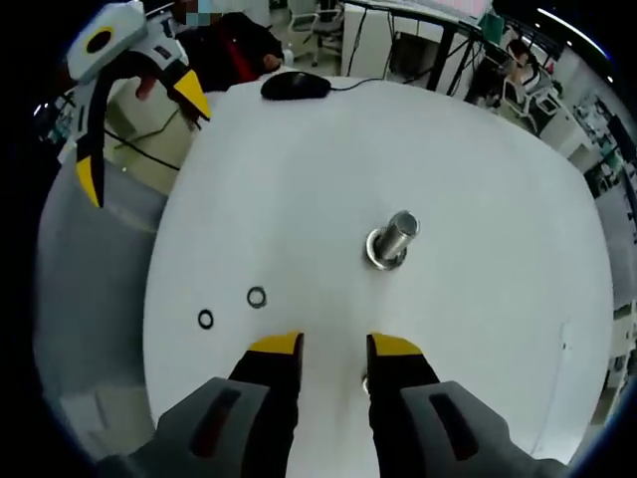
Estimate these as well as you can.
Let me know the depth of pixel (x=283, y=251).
186 millimeters.
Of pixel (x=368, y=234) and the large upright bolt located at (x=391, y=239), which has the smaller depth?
The large upright bolt located at (x=391, y=239).
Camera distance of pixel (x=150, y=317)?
161 millimeters.
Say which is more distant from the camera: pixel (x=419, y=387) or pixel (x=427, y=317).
Pixel (x=427, y=317).
